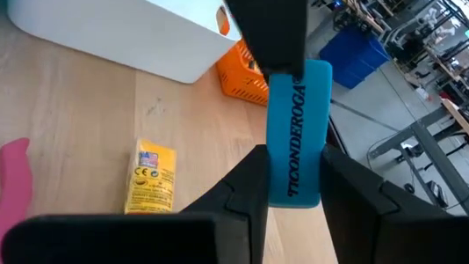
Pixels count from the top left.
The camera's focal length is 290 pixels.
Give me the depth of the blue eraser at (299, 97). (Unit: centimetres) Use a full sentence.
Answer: The blue eraser at (299, 97) lies at roughly 9.5 cm from the camera.
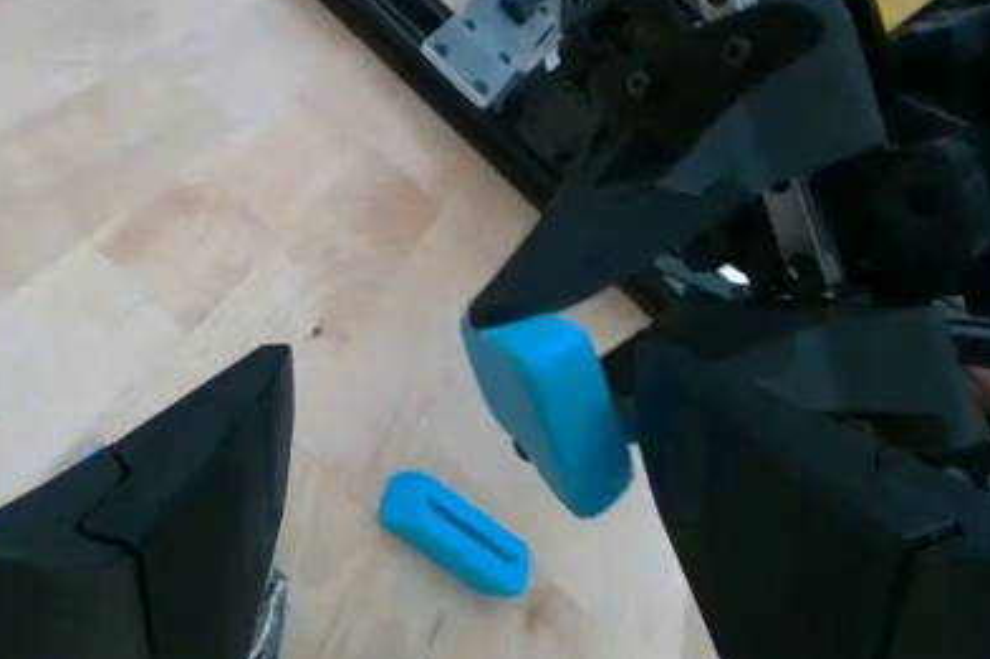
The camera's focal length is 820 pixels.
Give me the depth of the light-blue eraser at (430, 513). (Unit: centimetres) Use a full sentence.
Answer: The light-blue eraser at (430, 513) lies at roughly 27.9 cm from the camera.
